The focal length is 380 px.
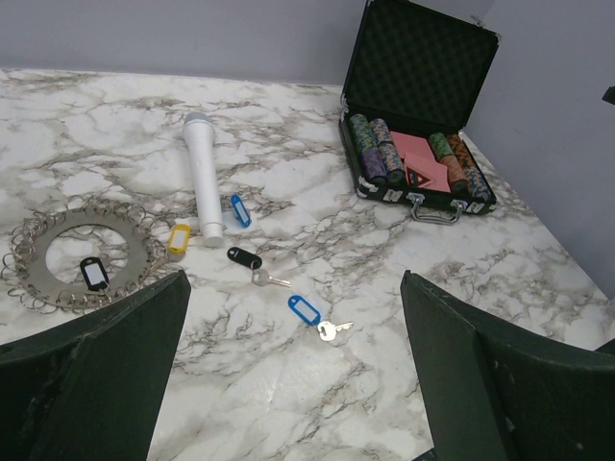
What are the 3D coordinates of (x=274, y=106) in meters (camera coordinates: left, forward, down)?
(0.070, 0.741, -0.254)

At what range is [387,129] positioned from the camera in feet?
2.422

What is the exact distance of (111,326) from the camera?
3.64 inches

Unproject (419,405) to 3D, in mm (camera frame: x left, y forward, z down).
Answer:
(-135, 461, 210)

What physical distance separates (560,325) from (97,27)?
2.966ft

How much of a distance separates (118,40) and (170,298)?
65.7 centimetres

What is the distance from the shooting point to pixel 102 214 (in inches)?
18.63

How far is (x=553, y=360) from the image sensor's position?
0.065 metres

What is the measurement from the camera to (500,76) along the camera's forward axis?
891mm

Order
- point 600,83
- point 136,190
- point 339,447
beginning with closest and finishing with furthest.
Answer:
point 339,447 < point 136,190 < point 600,83

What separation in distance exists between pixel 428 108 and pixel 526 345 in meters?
0.814

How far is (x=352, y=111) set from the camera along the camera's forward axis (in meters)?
0.750

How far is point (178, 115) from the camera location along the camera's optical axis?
0.634m

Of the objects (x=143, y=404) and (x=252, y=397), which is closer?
(x=143, y=404)

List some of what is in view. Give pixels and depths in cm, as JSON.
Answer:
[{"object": "open case", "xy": [422, 58], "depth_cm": 74.7}, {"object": "keys", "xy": [303, 308], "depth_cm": 48.6}]

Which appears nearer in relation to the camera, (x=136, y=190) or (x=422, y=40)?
(x=136, y=190)

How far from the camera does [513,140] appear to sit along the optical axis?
2.910 ft

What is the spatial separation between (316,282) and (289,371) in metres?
0.130
